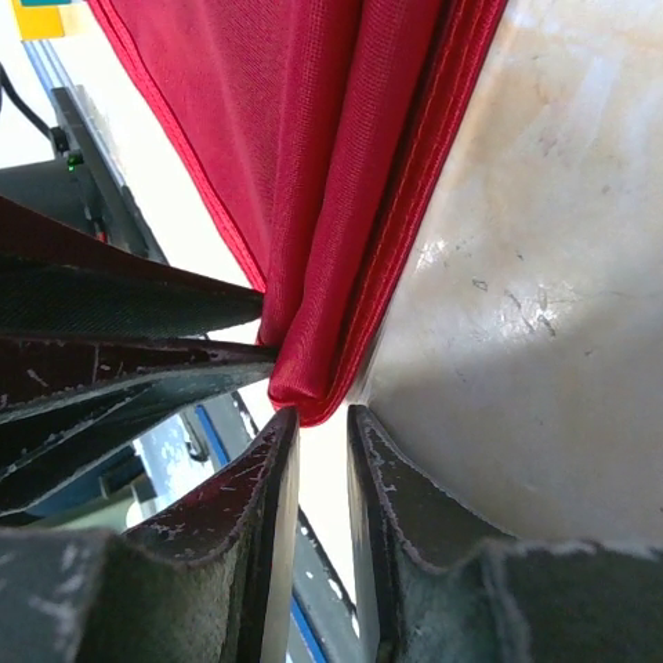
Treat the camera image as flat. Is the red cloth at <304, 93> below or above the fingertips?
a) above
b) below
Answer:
a)
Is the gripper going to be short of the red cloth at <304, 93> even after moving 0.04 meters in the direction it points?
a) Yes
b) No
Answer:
b)
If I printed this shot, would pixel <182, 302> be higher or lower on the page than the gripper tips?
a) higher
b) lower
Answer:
a)
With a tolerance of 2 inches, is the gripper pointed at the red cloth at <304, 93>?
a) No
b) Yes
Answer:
a)
